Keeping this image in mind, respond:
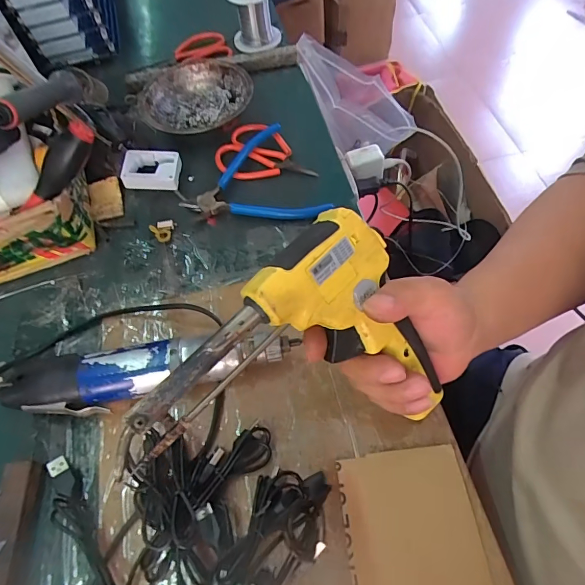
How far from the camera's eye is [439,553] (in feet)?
0.865

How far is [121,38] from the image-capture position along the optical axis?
23.20 inches

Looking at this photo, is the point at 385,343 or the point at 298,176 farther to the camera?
the point at 298,176

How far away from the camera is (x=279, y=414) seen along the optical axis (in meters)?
0.315

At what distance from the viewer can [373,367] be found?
0.253 m

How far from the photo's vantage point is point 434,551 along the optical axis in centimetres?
26.4

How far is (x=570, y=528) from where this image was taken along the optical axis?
24.6 centimetres

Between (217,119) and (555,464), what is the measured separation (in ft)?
1.479

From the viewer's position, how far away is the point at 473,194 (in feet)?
2.676

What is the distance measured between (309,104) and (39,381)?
37.6 centimetres

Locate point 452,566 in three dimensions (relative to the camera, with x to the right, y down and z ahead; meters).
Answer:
(0.103, 0.176, 0.260)

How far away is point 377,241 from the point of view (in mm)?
251

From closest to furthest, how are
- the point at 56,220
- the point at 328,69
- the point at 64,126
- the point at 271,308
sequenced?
the point at 271,308 → the point at 56,220 → the point at 64,126 → the point at 328,69

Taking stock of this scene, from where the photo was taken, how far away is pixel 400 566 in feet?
0.856

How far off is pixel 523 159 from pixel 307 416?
1477mm

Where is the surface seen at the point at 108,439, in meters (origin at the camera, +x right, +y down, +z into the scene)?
(-0.143, 0.114, 0.315)

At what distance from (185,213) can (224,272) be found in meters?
0.086

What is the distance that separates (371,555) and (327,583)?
3.3 cm

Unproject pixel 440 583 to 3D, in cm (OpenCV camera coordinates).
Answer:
(9.4, 18.4, 25.6)

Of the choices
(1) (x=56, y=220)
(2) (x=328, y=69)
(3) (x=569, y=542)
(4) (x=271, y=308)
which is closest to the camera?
(4) (x=271, y=308)

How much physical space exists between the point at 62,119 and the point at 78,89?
59 millimetres

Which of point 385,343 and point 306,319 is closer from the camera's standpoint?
point 306,319

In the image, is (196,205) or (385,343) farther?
(196,205)
